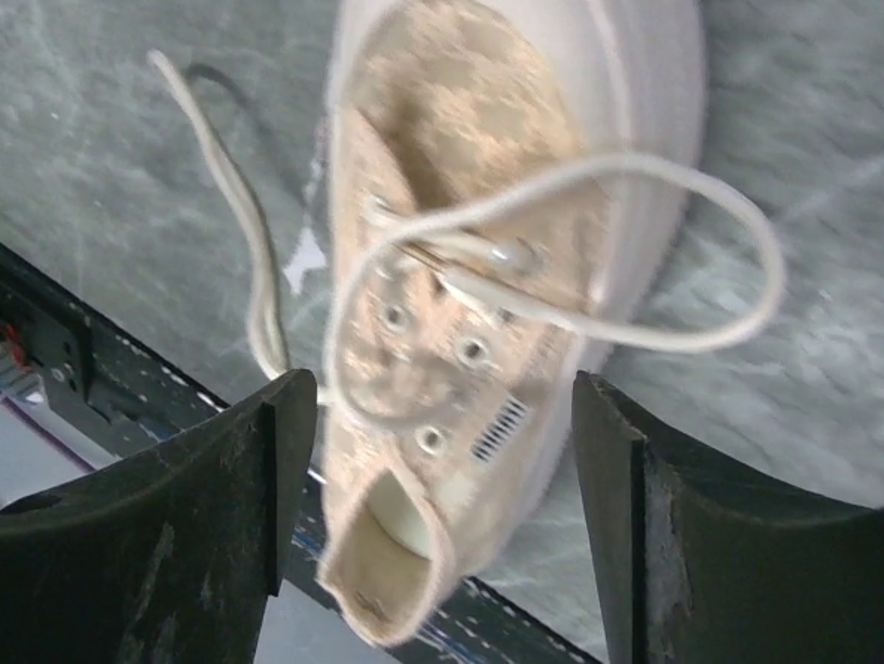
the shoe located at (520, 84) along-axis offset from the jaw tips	0.054 meters.
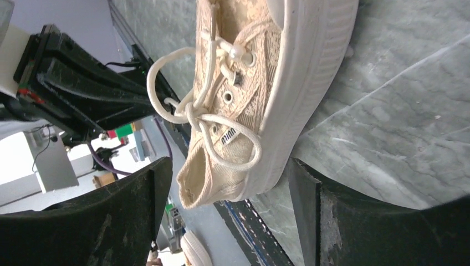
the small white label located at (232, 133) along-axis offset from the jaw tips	0.019 meters.
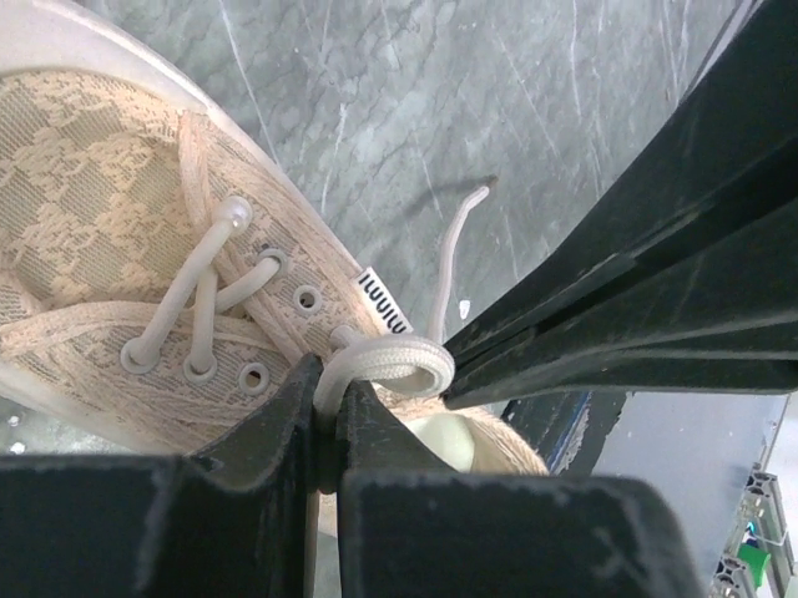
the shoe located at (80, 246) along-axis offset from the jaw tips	0.014 meters.
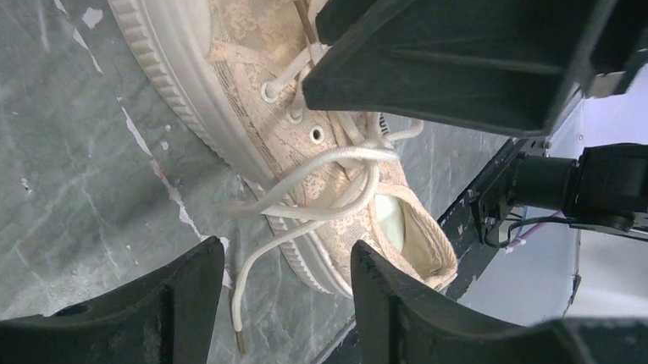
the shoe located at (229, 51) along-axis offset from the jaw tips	0.053 meters.
